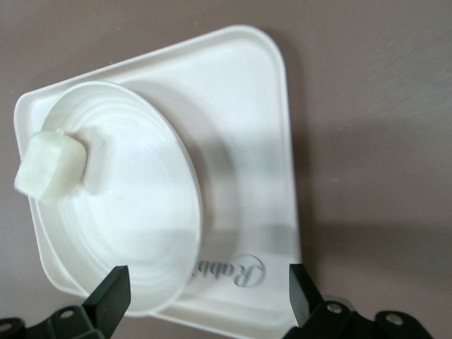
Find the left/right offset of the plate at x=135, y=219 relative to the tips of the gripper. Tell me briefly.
Best guess: 74 mm to the left.
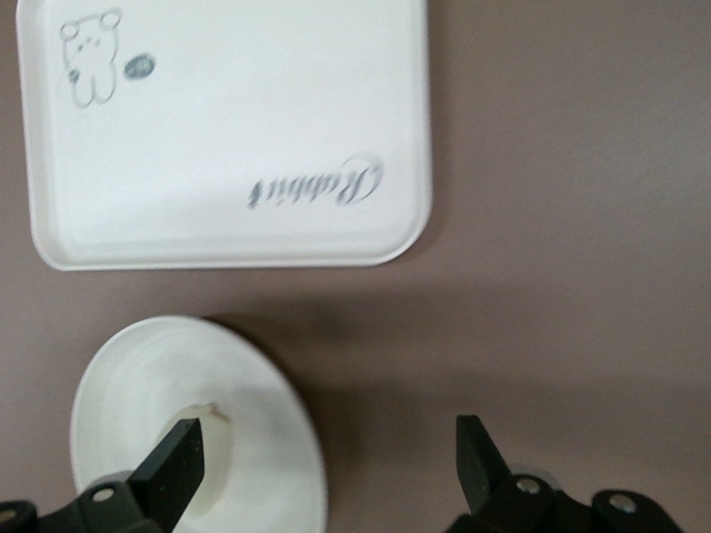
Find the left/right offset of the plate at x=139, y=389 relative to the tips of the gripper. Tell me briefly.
Best guess: 146 mm to the left.
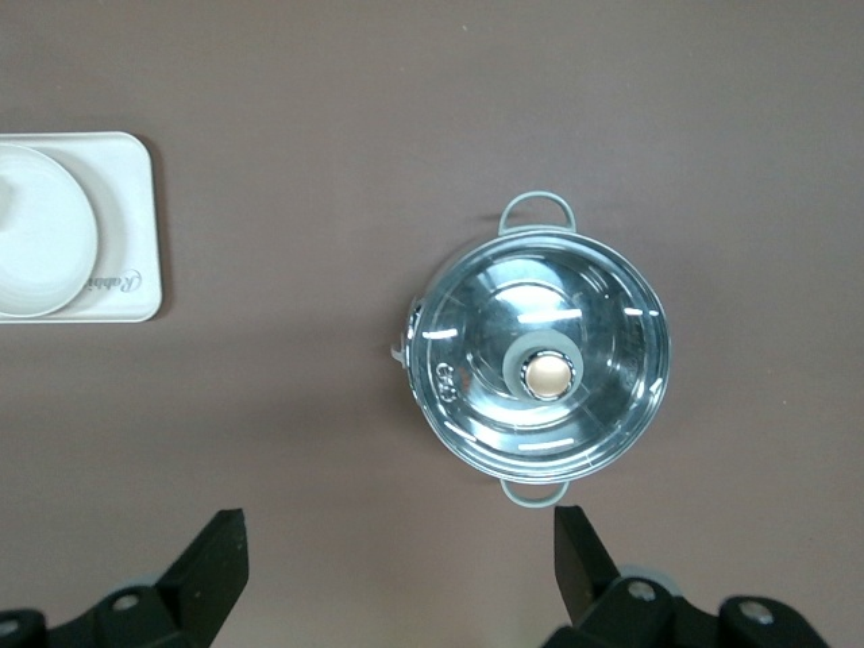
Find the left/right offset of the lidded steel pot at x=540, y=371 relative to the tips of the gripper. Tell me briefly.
Best guess: 101 mm to the right.
